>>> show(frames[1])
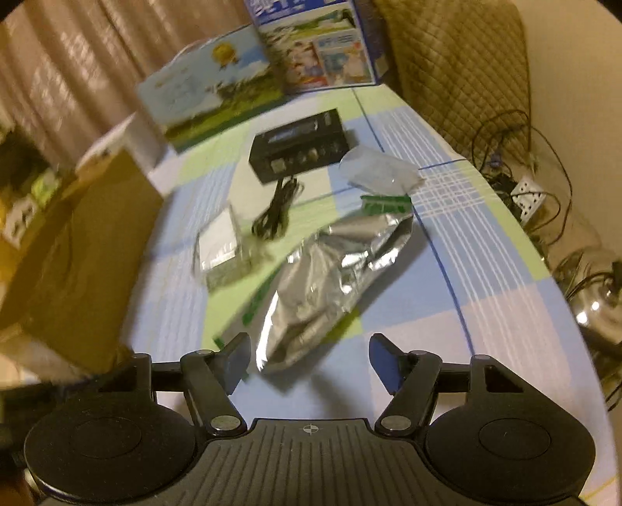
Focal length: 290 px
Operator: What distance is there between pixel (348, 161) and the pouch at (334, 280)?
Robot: 8.5 inches
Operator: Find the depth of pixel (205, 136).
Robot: 22.1 inches
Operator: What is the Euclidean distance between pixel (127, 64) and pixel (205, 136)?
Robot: 42.9 inches
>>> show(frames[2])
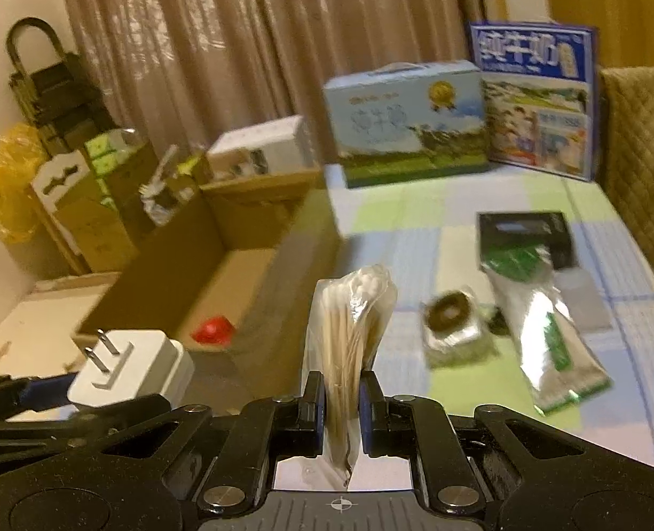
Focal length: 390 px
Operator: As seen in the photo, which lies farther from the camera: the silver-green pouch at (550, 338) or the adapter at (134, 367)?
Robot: the silver-green pouch
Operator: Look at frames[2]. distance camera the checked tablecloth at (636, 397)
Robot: 11.2 inches
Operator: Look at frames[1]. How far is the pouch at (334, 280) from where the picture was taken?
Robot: 7.5 inches
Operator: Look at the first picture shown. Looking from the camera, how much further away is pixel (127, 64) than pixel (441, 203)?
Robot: 27.8 inches
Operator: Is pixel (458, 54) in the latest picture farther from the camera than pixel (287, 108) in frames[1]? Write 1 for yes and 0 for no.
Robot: 1
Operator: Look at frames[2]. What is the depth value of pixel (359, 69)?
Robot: 58.9 inches
